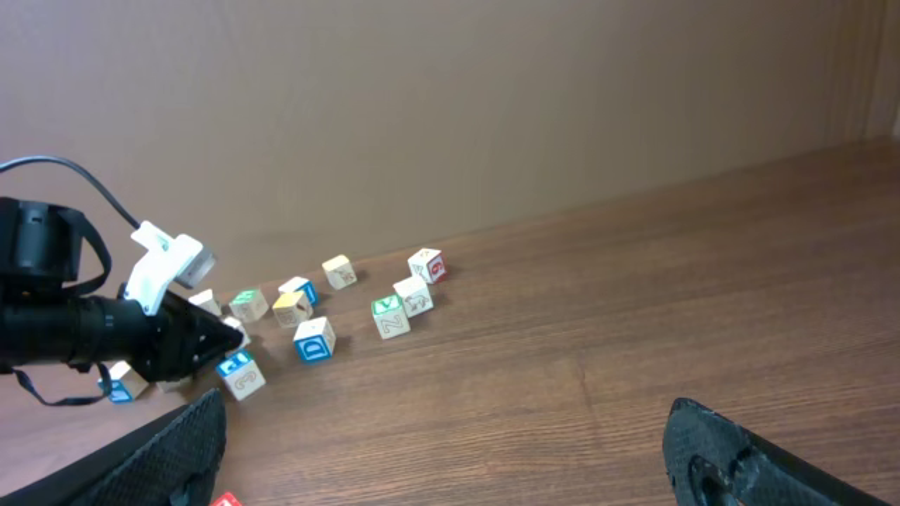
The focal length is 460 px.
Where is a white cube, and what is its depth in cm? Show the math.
Location: (411, 288)
Endpoints: (407, 278), (421, 311)
Size in the image = √((421 − 407)² + (311 − 278)²) = 36 px
Actual size ≈ 3.9 cm
Depth = focal length × actual size / size in the image = 460 × 3.9 / 36 = 49.8 cm
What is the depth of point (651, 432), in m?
0.287
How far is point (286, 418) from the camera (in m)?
0.389
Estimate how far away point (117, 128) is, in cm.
57.2
